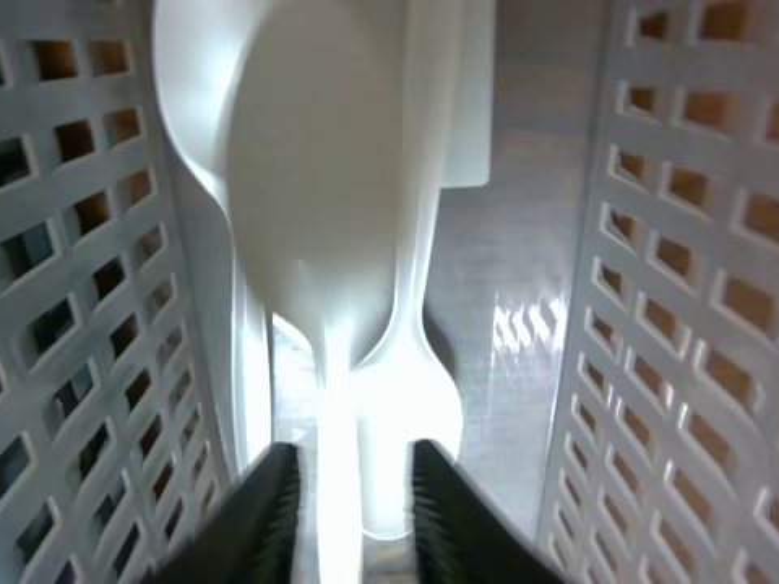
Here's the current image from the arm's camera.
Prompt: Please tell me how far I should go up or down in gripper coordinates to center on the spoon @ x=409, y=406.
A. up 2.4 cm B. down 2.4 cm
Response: B

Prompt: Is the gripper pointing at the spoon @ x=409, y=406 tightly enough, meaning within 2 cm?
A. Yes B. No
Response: B

